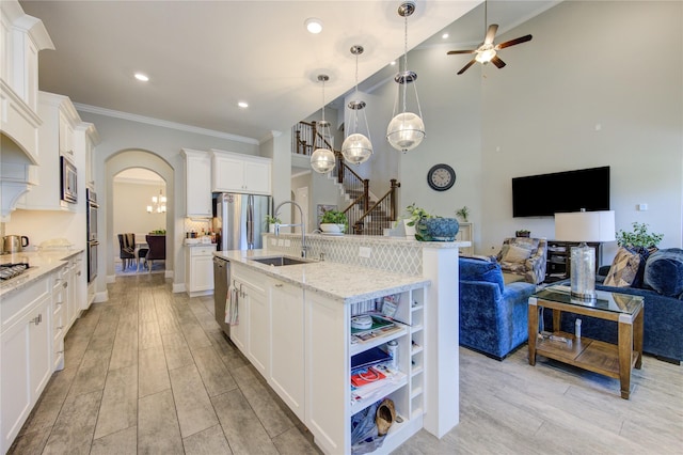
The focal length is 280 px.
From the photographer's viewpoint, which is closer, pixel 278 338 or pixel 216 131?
pixel 278 338

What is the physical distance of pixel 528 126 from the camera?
577cm

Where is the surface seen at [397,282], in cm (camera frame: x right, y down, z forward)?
(32, 31, 159)

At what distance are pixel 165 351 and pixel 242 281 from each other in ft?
3.83

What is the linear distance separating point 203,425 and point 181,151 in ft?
15.2

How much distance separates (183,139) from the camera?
204 inches

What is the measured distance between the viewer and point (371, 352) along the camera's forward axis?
1.66 meters

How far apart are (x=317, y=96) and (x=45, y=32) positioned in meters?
2.74

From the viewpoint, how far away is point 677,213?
13.9 feet

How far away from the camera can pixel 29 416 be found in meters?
1.80

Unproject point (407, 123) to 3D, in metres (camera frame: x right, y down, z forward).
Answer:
(0.60, -0.95, 2.55)

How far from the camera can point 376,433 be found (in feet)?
4.80

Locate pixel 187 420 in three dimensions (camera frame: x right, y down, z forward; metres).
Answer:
(-0.99, 1.24, 1.79)

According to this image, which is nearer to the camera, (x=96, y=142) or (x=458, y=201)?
(x=96, y=142)

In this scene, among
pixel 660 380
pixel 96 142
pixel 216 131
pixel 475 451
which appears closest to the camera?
pixel 475 451

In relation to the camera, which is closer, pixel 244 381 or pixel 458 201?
pixel 244 381

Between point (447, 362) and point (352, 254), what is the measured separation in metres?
0.99

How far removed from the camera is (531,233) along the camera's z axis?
5727mm

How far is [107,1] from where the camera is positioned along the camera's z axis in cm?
232

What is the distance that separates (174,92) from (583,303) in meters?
5.19

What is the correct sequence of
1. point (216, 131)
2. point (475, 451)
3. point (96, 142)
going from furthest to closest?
point (216, 131) → point (96, 142) → point (475, 451)

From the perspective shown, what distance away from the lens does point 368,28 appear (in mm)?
2604

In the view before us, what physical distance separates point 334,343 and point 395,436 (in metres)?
0.70
